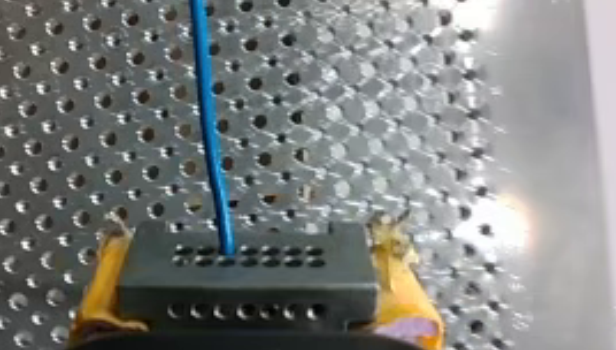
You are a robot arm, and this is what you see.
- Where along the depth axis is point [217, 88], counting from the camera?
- 38 centimeters
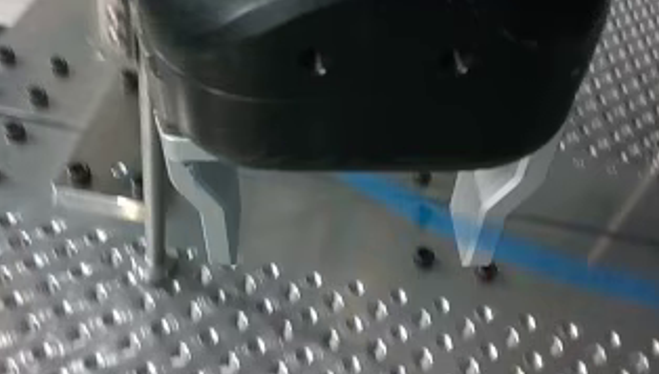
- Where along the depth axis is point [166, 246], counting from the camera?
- 29 centimeters
